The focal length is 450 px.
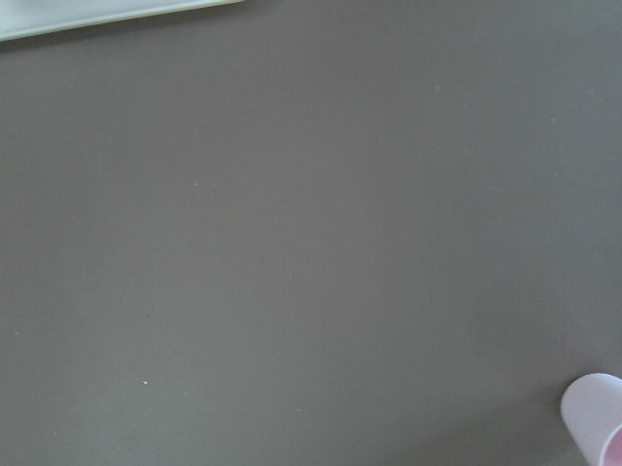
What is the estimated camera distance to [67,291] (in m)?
0.398

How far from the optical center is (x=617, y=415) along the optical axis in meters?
0.318

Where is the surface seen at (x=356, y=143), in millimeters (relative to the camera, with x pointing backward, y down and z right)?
(-368, -75, 36)

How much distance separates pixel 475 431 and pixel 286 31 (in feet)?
1.212

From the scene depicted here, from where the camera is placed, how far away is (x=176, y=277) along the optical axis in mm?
390

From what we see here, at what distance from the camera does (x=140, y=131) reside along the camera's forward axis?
14.96 inches

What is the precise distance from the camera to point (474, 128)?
36.1cm

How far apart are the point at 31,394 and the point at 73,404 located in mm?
40

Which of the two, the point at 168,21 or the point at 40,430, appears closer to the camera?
the point at 168,21

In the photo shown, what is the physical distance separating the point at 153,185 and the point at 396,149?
205 mm

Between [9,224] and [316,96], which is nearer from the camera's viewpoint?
[316,96]

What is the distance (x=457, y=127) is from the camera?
362 mm

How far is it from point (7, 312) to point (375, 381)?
33.3 cm

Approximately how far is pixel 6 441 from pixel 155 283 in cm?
21.3

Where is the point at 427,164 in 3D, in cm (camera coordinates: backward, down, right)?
(-36.6, -5.8, 9.4)

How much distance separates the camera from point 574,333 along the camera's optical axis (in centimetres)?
37.1

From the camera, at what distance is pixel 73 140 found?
385 millimetres

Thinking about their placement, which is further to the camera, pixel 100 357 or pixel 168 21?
pixel 100 357

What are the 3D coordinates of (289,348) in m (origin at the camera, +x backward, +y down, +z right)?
(-0.389, 0.097, -0.019)

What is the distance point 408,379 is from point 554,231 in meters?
0.170

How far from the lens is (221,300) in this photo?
1.278ft
